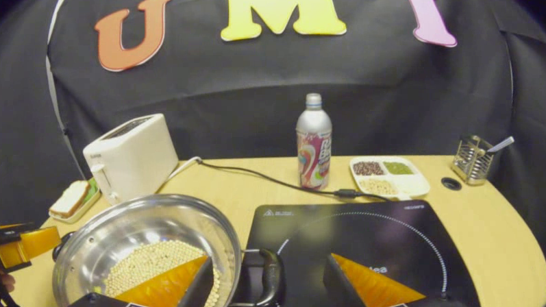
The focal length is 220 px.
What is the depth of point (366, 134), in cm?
62.1
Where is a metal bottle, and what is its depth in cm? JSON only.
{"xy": [314, 142], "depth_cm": 38.0}
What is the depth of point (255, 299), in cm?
19.5
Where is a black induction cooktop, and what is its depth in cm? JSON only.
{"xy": [410, 232], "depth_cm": 24.3}
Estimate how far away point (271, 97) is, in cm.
59.9
